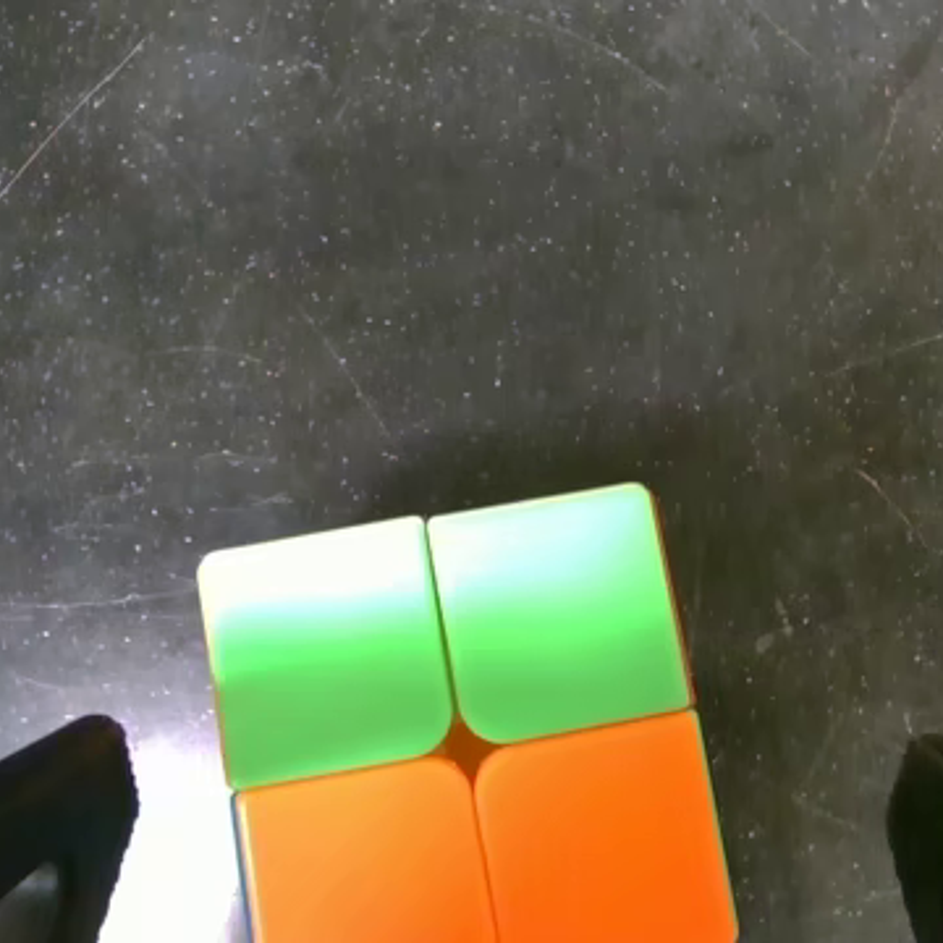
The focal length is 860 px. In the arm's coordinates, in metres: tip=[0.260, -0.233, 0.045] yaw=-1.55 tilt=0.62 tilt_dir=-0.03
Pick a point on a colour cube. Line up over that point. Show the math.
Colour cube: pixel (449, 713)
Going straight down, the gripper lands at: (516, 743)
Offset right in the picture ≈ -0.007 m
Offset up in the picture ≈ 0.004 m
Picture right, in the arm's axes = (cos(yaw), sin(yaw)) = (cos(-1.55), sin(-1.55)) = (0.021, -1.000)
Picture up, in the arm's axes = (-sin(yaw), cos(yaw)) = (1.000, 0.021)
Move = offset right × picture right + offset up × picture up = -0.007 × (0.021, -1.000) + 0.004 × (1.000, 0.021) = (0.004, 0.007) m
New position = tip + move = (0.260, -0.233) + (0.004, 0.007) = (0.264, -0.226) m
Distance to move = √(0.004² + 0.007²) = 0.008 m
Already lined up (within 0.02 m)? 0.008 < 0.02, so yes
